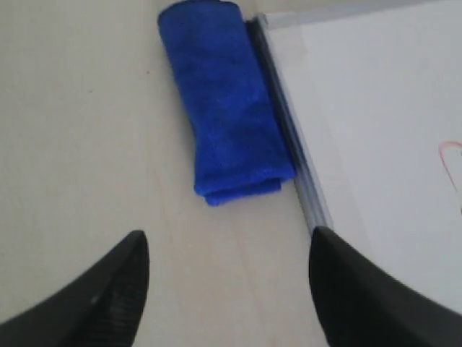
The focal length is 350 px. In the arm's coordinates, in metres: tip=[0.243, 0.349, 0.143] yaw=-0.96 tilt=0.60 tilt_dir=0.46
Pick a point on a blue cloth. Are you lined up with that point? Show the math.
Blue cloth: pixel (227, 108)
Going straight down, the gripper lands at: (207, 250)
Error right in the image ≈ 0.009 m
Error up in the image ≈ 0.094 m
Image right, in the arm's axes = (cos(yaw), sin(yaw)) = (cos(-0.96), sin(-0.96)) = (0.574, -0.819)
Image up, in the arm's axes = (-sin(yaw), cos(yaw)) = (0.819, 0.574)
Move = error right × image right + error up × image up = 0.009 × (0.574, -0.819) + 0.094 × (0.819, 0.574) = (0.082, 0.047) m
Goal = tip + move = (0.243, 0.349) + (0.082, 0.047) = (0.325, 0.396) m
Length of the move = √(0.082² + 0.047²) = 0.095 m
Lined up (within 0.02 m)? 0.095 ≥ 0.02, so no
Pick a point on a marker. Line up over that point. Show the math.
Marker: pixel (451, 163)
Going straight down, the gripper lands at: (207, 250)
Error right in the image ≈ 0.206 m
Error up in the image ≈ 0.075 m
Image right, in the arm's axes = (cos(yaw), sin(yaw)) = (cos(-0.96), sin(-0.96)) = (0.574, -0.819)
Image up, in the arm's axes = (-sin(yaw), cos(yaw)) = (0.819, 0.574)
Move = error right × image right + error up × image up = 0.206 × (0.574, -0.819) + 0.075 × (0.819, 0.574) = (0.180, -0.126) m
Goal = tip + move = (0.243, 0.349) + (0.180, -0.126) = (0.423, 0.223) m
Length of the move = √(0.180² + (-0.126)²) = 0.220 m
Lined up already (within 0.02 m)? 0.220 ≥ 0.02, so no
